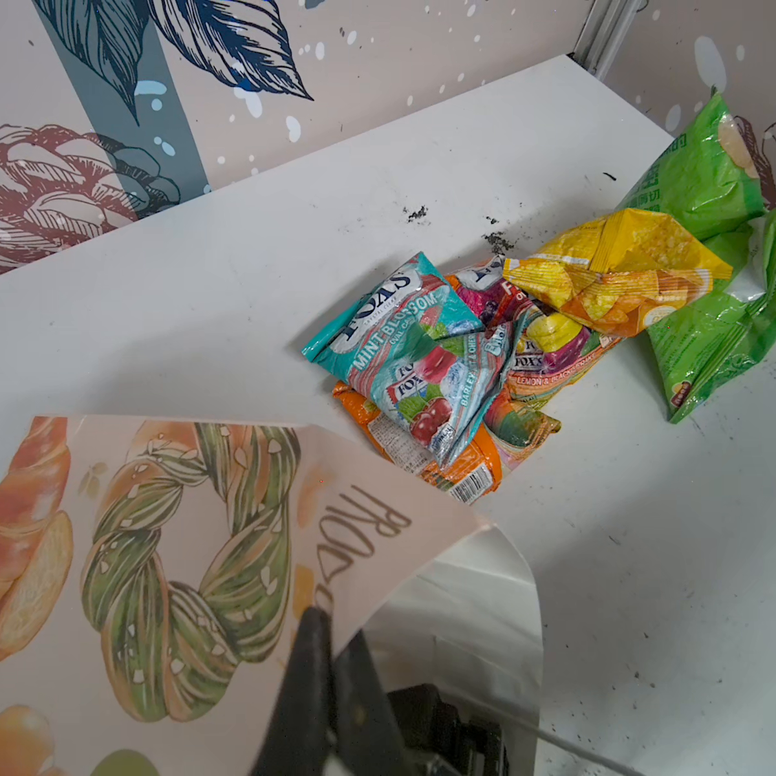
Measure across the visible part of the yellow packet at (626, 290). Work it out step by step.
Physical size ≈ 8.3 cm
Edge pixels: (592, 221), (645, 328)
Apparent size = √((645 − 592)² + (328 − 221)²) = 119 px
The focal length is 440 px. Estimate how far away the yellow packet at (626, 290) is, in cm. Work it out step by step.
Depth = focal length × physical size / apparent size = 440 × 8.3 / 119 = 30.7 cm
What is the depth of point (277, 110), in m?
0.485
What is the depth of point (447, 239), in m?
0.458
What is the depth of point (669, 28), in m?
0.539
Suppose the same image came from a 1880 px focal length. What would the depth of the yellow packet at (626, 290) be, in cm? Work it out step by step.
Depth = focal length × physical size / apparent size = 1880 × 8.3 / 119 = 131.1 cm
